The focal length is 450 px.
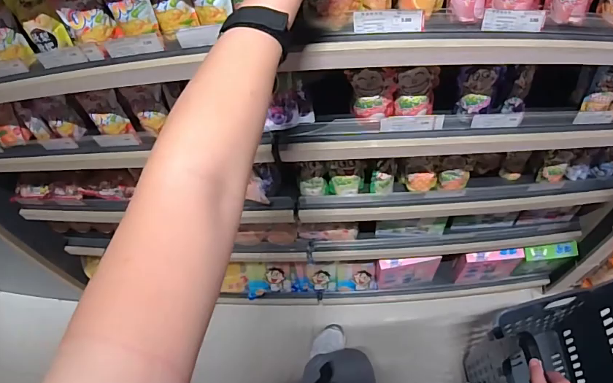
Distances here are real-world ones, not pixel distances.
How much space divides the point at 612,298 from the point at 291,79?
100.6 cm

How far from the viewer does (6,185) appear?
0.978m

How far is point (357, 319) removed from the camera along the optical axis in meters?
1.439

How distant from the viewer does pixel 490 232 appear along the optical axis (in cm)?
111.5

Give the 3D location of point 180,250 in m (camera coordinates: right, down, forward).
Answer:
(-0.075, 0.036, 0.260)

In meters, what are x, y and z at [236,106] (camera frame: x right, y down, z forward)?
(-0.053, -0.064, 0.333)

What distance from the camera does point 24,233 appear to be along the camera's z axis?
3.631 feet

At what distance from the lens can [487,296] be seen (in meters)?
1.450

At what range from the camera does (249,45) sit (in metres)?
0.363

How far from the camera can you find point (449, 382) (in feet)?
4.325

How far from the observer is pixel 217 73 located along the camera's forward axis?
13.49 inches

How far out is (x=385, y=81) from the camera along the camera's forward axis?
2.224ft

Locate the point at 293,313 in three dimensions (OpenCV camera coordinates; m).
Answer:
(-0.042, 0.396, 1.424)
